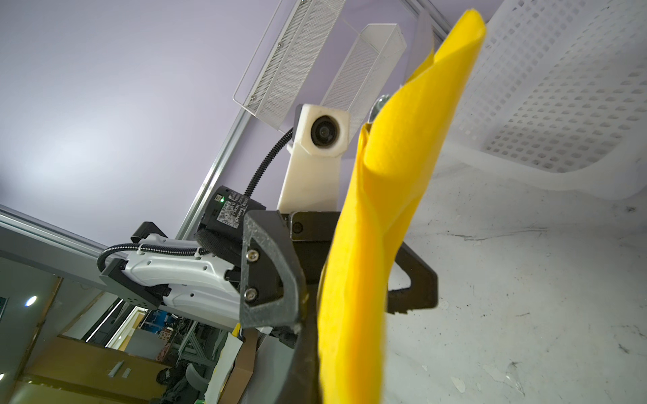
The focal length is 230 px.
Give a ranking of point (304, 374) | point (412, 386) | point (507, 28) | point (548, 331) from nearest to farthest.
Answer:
point (304, 374) < point (548, 331) < point (412, 386) < point (507, 28)

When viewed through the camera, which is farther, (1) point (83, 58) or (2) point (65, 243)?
(2) point (65, 243)

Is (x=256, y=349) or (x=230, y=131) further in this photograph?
(x=256, y=349)

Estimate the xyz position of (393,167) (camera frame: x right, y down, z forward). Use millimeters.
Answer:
(23, -8, 71)

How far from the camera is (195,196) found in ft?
2.124

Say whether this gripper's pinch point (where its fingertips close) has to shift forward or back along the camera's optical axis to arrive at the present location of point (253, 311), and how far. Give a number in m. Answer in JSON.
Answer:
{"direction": "forward", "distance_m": 0.030}

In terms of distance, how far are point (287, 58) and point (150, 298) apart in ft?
1.598

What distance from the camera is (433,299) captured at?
0.103 meters

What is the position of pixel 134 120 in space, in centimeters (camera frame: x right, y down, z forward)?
(-47.3, -17.9, 57.9)

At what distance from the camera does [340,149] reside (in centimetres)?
16.7

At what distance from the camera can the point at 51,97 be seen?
0.536m

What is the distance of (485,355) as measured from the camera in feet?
0.830

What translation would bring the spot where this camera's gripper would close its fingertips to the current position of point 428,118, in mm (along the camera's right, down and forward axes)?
(33, -72, -27)

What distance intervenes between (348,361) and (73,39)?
2.686 ft

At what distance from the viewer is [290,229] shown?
0.521 ft

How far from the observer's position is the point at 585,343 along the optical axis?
0.648 ft

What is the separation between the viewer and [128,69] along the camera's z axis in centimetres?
54.8

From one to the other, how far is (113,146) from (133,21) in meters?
0.287

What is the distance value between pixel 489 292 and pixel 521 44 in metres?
0.346

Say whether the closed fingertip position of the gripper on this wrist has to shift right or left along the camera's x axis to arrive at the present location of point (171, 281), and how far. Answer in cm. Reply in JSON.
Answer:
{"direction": "left", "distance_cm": 21.9}

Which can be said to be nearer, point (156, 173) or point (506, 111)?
point (506, 111)

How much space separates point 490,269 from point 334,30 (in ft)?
2.030

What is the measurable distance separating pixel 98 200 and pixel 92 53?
0.343 metres

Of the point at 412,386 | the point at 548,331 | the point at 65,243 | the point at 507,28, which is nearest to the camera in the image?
the point at 548,331

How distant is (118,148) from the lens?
0.590 meters

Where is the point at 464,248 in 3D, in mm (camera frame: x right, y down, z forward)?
(212, 72, 332)

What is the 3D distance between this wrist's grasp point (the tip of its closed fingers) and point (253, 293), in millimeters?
55
